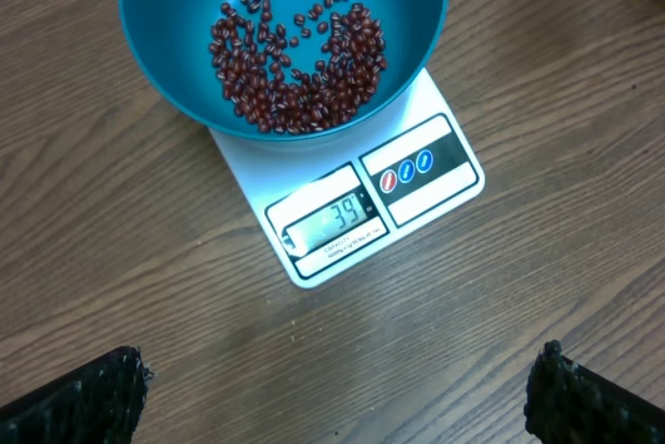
For the next grasp on the bowl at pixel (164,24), shift left or shift right?
left

How far from the camera would you say the bowl is (centimetres)? Leave out the unit.
23.1

What is the vertical displacement of the bowl from the gripper axis in the gripper's frame (centimetres)?
7.4 up

Let me know the depth of the white scale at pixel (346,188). Measure in centimetres. Leave out the unit.
27.6

